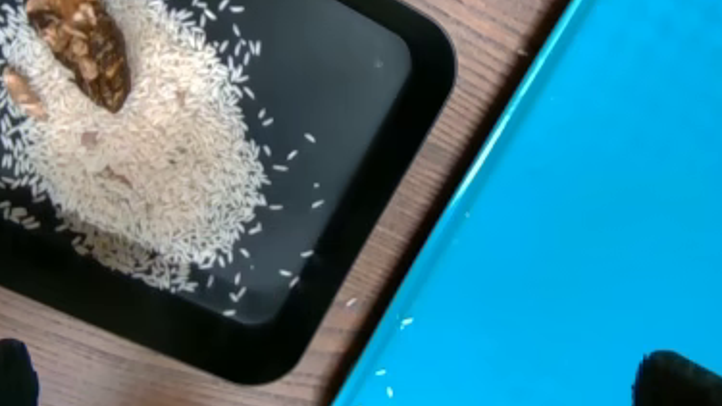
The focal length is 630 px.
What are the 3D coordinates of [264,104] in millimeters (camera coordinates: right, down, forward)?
(-46, -47, 292)

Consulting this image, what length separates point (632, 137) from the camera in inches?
12.89

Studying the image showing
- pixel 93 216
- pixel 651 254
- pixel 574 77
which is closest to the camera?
pixel 93 216

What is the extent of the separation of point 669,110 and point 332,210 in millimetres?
182

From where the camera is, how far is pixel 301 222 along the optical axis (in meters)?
0.311

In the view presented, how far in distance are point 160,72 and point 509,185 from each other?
0.180 metres

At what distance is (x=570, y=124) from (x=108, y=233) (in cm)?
23.5

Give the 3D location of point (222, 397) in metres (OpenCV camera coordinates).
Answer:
(-0.074, 0.102, 0.336)

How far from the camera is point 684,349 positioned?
36.9cm

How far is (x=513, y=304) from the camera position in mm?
344

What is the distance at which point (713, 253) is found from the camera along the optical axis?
35.4cm

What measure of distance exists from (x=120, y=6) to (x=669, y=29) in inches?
10.48

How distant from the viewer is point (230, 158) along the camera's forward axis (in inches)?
11.62

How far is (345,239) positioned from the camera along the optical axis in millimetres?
312

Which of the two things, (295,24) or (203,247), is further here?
(203,247)

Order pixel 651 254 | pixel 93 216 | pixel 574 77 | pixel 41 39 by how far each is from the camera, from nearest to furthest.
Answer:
1. pixel 41 39
2. pixel 93 216
3. pixel 574 77
4. pixel 651 254

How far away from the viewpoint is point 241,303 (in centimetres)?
31.9

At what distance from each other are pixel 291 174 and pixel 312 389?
0.120 meters

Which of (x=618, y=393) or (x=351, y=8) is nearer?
(x=351, y=8)

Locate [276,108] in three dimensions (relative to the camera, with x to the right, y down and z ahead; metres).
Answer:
(-0.040, -0.045, 0.293)

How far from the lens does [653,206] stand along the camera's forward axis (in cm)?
34.0

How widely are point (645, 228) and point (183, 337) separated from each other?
248 millimetres
